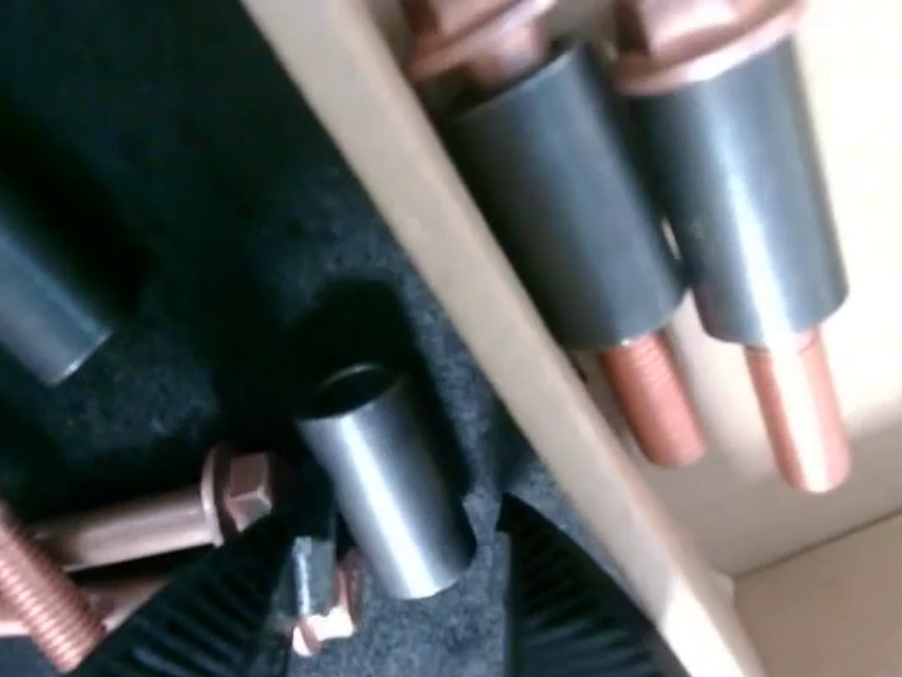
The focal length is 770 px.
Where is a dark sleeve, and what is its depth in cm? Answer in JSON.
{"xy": [377, 461], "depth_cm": 11.9}
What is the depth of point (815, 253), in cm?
9.8
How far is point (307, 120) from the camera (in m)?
0.11
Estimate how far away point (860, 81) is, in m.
0.10
